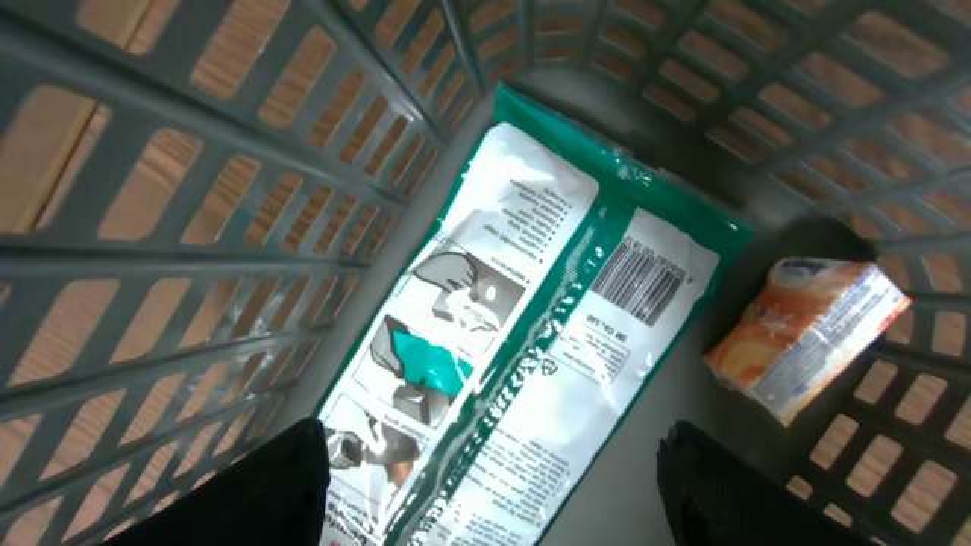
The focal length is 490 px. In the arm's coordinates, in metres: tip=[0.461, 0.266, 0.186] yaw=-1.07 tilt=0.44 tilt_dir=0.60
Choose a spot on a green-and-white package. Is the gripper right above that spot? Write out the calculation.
Green-and-white package: pixel (574, 257)
Spot straight below the gripper: (501, 338)
Gap right in the picture ≈ 0.035 m
Gap up in the picture ≈ 0.040 m
Picture right, in the arm's axes = (cos(yaw), sin(yaw)) = (cos(-1.07), sin(-1.07)) = (0.480, -0.877)
Picture up, in the arm's axes = (-sin(yaw), cos(yaw)) = (0.877, 0.480)
Move = gap right × picture right + gap up × picture up = 0.035 × (0.480, -0.877) + 0.040 × (0.877, 0.480) = (0.052, -0.011) m
Target = tip + move = (0.461, 0.266) + (0.052, -0.011) = (0.513, 0.255) m
Distance to move = √(0.052² + (-0.011)²) = 0.053 m
Lined up (within 0.02 m)? 0.053 ≥ 0.02, so no
